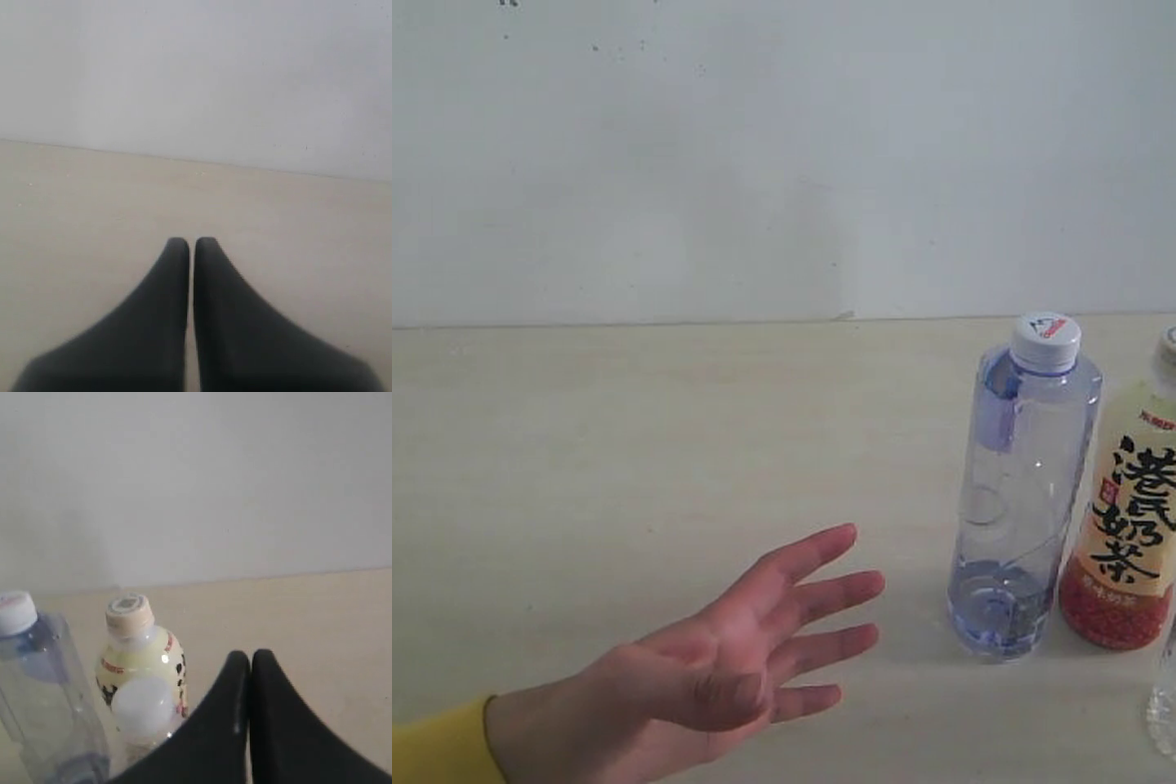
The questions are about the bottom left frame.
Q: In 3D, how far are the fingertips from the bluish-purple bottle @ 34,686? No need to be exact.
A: ~22 centimeters
